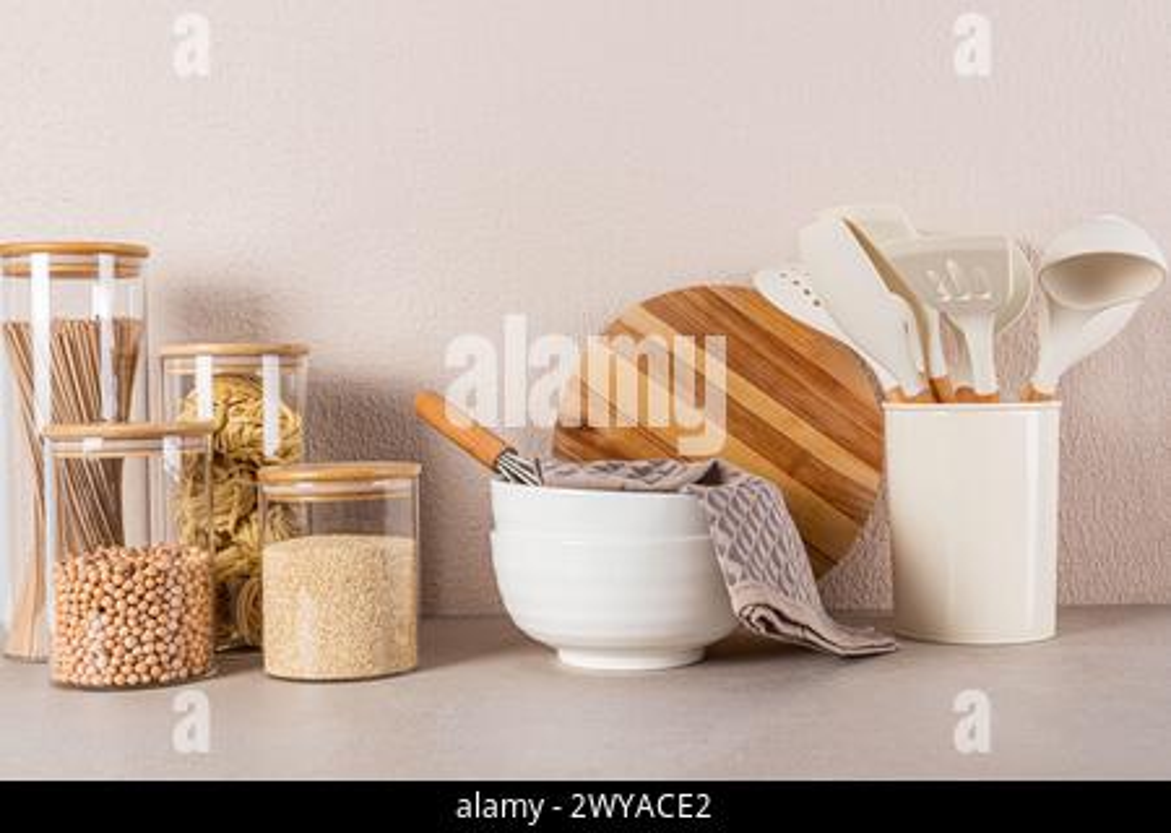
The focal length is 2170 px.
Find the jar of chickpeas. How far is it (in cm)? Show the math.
Position in the image: (128, 553)
Edge pixels: (123, 423), (131, 685)
Span in pixels = sqrt((131 - 123)^2 + (685 - 423)^2) = 262 px
Real span: about 16.3 cm
Distance = focal length * real span / span in pixels = 2170 * 16.3 / 262 = 135.0 cm
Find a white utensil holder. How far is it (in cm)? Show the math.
Position in the image: (974, 521)
Edge pixels: (969, 404), (979, 644)
Span in pixels = sqrt((979 - 969)^2 + (644 - 404)^2) = 240 px
Real span: about 15.6 cm
Distance = focal length * real span / span in pixels = 2170 * 15.6 / 240 = 141.1 cm
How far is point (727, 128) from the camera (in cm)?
154.6
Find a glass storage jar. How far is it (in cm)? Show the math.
Position in the image: (238, 454)
Edge pixels: (238, 344), (243, 646)
Span in pixels = sqrt((243 - 238)^2 + (646 - 344)^2) = 302 px
Real span: about 19.9 cm
Distance = focal length * real span / span in pixels = 2170 * 19.9 / 302 = 143.0 cm
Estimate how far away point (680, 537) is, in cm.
131.9
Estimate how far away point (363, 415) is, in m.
1.55
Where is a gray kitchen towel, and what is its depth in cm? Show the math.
Position in the image: (740, 545)
Edge pixels: (542, 462), (886, 652)
Span in pixels = sqrt((886 - 542)^2 + (652 - 462)^2) = 393 px
Real span: about 24.3 cm
Distance = focal length * real span / span in pixels = 2170 * 24.3 / 393 = 134.2 cm
